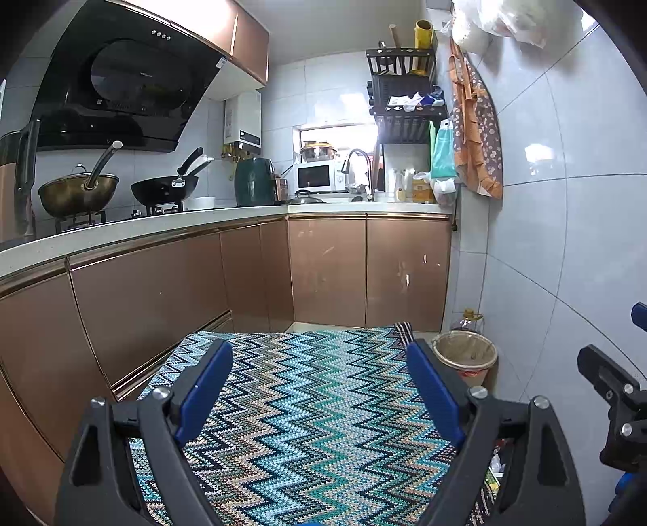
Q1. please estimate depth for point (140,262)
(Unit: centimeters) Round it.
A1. Approximately 52 centimeters.

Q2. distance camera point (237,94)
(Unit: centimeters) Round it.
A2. 135 centimeters, roughly.

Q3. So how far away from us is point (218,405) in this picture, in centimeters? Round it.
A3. Roughly 37 centimeters from the viewpoint.

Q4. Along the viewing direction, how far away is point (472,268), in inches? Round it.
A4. Somewhere near 40 inches.

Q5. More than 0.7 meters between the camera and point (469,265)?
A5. yes

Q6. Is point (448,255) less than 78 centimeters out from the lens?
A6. no

